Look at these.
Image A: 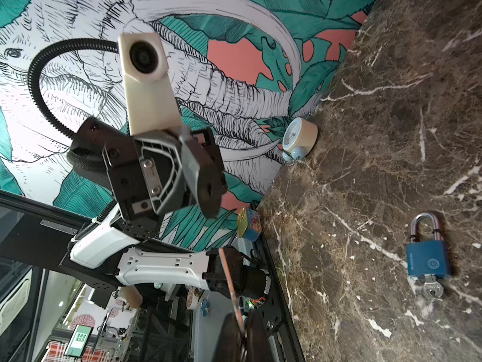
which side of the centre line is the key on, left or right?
right
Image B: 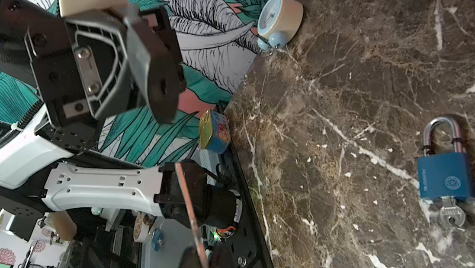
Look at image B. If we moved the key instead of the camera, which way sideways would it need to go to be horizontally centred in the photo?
left
